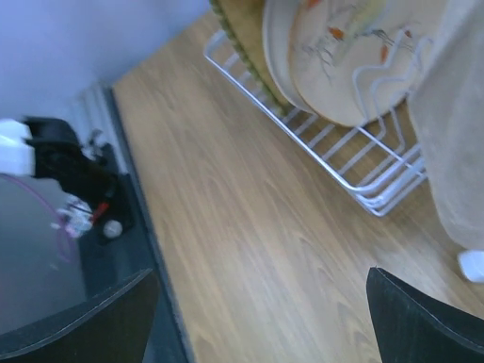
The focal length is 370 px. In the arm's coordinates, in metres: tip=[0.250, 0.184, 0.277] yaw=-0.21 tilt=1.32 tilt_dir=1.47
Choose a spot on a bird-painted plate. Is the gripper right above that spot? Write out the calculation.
Bird-painted plate: pixel (341, 37)
Spot straight below the gripper: (371, 346)
Gap right in the image ≈ 0.024 m (as if seen from straight overhead; perspective puts the point's pixel left of the landing spot)
Gap up in the image ≈ 0.288 m
Image right, in the arm's axes = (cos(yaw), sin(yaw)) = (cos(-0.21), sin(-0.21)) = (0.978, -0.208)
Image up, in the arm's axes = (-sin(yaw), cos(yaw)) = (0.208, 0.978)
Move = gap right * image right + gap up * image up = 0.024 * (0.978, -0.208) + 0.288 * (0.208, 0.978) = (0.083, 0.277) m
Goal = tip + move = (0.250, 0.184) + (0.083, 0.277) = (0.333, 0.461) m
Length of the move = sqrt(0.083^2 + 0.277^2) = 0.289 m
Lined up (within 0.02 m)? 0.289 >= 0.02, so no
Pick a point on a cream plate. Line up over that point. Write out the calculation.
Cream plate: pixel (278, 30)
Spot straight below the gripper: (371, 346)
Gap right in the image ≈ -0.027 m
Gap up in the image ≈ 0.269 m
Image right, in the arm's axes = (cos(yaw), sin(yaw)) = (cos(-0.21), sin(-0.21)) = (0.978, -0.208)
Image up, in the arm's axes = (-sin(yaw), cos(yaw)) = (0.208, 0.978)
Move = gap right * image right + gap up * image up = -0.027 * (0.978, -0.208) + 0.269 * (0.208, 0.978) = (0.030, 0.269) m
Goal = tip + move = (0.250, 0.184) + (0.030, 0.269) = (0.280, 0.453) m
Length of the move = sqrt(0.030^2 + 0.269^2) = 0.271 m
Lined up already (within 0.02 m)? 0.271 >= 0.02, so no
